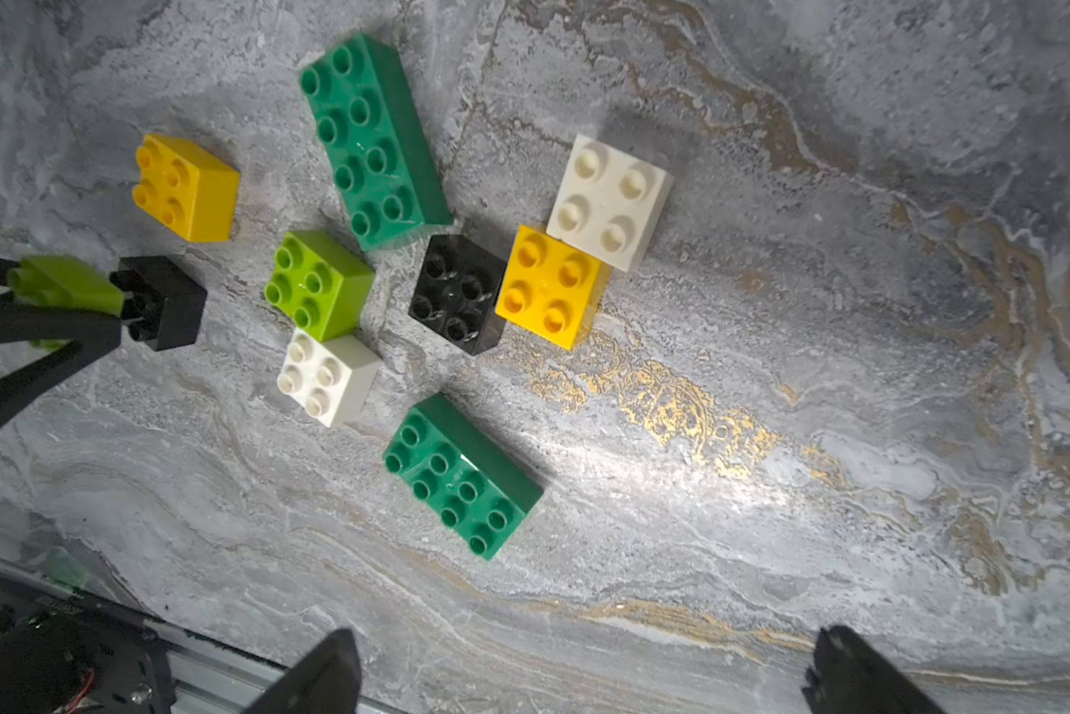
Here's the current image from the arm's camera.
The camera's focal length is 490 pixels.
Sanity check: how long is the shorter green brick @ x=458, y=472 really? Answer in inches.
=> 2.4 inches.
